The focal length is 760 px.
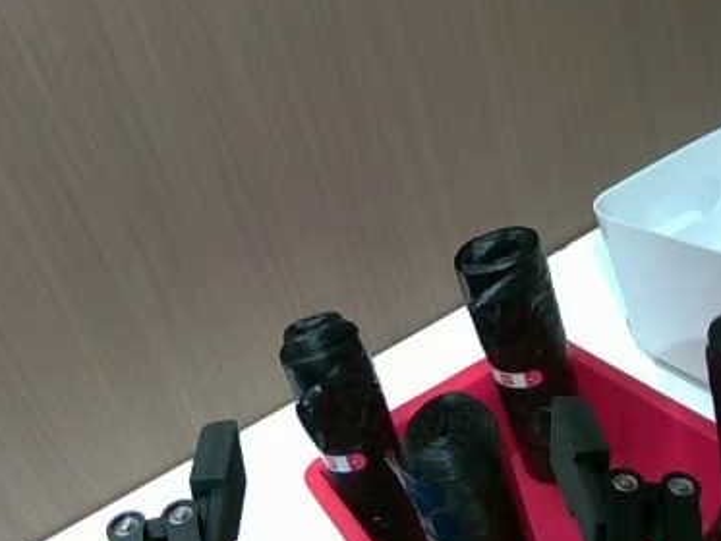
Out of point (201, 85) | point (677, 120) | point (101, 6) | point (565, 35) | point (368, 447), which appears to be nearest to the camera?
point (368, 447)

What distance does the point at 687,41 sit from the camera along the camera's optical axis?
72.5 cm

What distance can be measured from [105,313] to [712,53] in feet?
2.043

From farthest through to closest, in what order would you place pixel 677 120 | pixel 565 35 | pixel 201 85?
pixel 677 120
pixel 565 35
pixel 201 85

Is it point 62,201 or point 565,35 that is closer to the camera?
point 62,201

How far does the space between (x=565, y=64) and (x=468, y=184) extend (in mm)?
143

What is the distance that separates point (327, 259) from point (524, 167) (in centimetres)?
20.4

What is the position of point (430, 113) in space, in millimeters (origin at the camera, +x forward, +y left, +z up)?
(621, -58, 131)

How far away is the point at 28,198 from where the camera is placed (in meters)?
0.501

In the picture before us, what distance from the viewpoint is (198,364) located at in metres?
0.590

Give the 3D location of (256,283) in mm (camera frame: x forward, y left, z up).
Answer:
(593, 80, -8)

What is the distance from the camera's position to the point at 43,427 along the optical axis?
1.803 feet

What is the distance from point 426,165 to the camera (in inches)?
24.91

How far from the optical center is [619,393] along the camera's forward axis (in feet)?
1.409

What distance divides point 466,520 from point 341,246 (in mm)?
358

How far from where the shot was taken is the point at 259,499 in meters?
0.544

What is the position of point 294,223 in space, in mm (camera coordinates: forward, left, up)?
(593, 51, 38)

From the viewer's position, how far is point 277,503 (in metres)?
0.536

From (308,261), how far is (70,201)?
0.608ft

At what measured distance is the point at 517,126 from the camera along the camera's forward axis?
66.3cm

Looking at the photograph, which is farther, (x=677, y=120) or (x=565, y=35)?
(x=677, y=120)

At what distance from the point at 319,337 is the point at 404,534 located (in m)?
0.123

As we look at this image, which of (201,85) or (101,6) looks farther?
(201,85)
